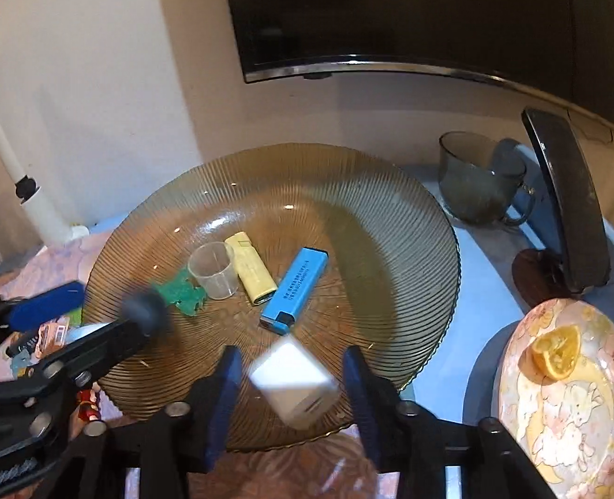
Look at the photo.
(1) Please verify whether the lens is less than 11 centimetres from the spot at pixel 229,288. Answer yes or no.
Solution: No
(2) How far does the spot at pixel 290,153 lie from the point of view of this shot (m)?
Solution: 0.276 metres
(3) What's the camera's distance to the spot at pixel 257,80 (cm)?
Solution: 21.8 centimetres
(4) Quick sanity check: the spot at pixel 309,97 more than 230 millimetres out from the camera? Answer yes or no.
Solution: Yes
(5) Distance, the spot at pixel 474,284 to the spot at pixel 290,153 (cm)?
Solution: 21.8 centimetres
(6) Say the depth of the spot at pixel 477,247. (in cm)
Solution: 27.5 centimetres
